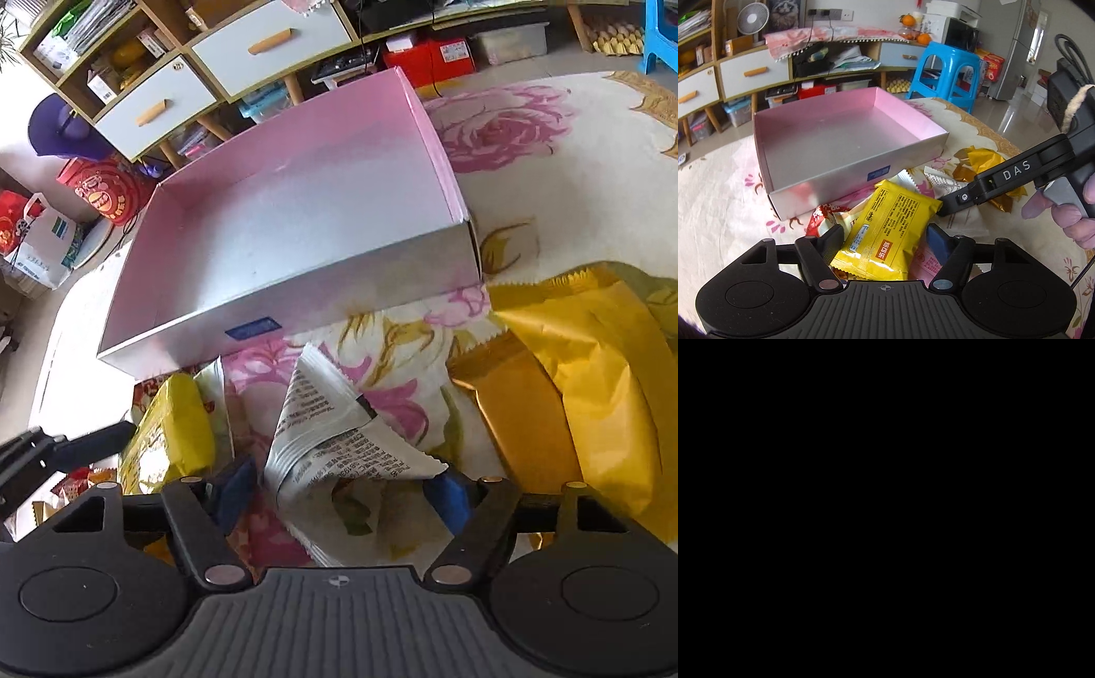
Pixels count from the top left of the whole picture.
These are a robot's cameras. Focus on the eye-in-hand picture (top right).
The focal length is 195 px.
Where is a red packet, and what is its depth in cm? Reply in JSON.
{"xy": [821, 214], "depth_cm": 16.2}
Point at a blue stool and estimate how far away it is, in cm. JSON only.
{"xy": [947, 70], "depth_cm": 94.4}
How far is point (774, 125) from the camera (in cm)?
28.4
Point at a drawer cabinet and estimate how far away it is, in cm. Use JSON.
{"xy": [754, 70], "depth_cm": 66.3}
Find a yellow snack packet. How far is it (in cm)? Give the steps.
Position in the image: (887, 222)
Opposite edges: (854, 220), (916, 250)
Apparent size = √((916 - 854)² + (250 - 220)²) = 69 px
Physical size ≈ 5.4 cm
Depth = focal length × physical size / apparent size = 195 × 5.4 / 69 = 15.3 cm
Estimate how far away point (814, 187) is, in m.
0.183
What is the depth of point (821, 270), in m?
0.069
